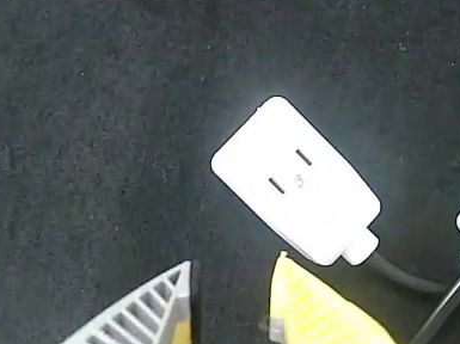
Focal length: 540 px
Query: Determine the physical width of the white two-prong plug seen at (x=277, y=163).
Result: 0.030 meters
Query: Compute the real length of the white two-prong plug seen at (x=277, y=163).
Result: 0.054 meters
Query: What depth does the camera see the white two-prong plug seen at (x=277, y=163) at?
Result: 0.163 meters
